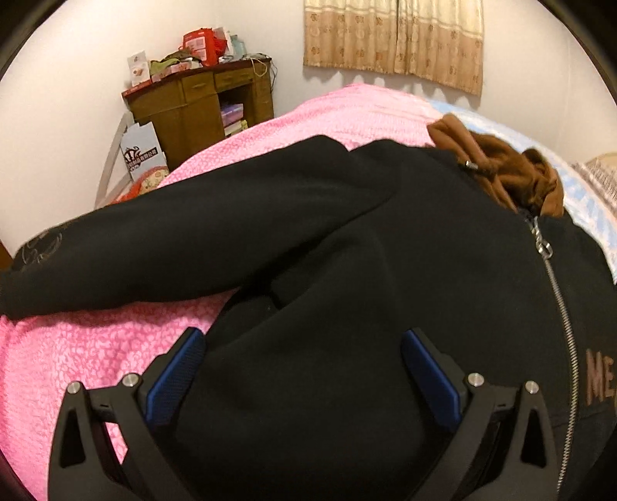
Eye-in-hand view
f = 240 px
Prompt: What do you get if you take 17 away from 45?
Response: Taking 17 away from 45 leaves 28.

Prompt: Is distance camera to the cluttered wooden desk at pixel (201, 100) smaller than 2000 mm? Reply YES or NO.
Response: YES

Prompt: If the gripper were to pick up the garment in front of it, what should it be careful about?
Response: It should grip a soft fold of fabric and keep its fingers clear of the metal zipper so nothing snags.

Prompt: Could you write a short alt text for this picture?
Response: A black zip-up jacket with a brown hood lies spread on a bed as a two-fingered gripper reaches toward it.

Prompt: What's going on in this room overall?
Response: A gripper with blue pads on its fingers is poised over a dark garment laid out on a bed with a pink, textured cover. Behind it, a wooden piece of furniture with items piled on top stands against a pale wall, and patterned curtains hang nearby.

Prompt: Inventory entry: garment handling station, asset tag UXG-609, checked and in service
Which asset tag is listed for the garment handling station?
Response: UXG-609

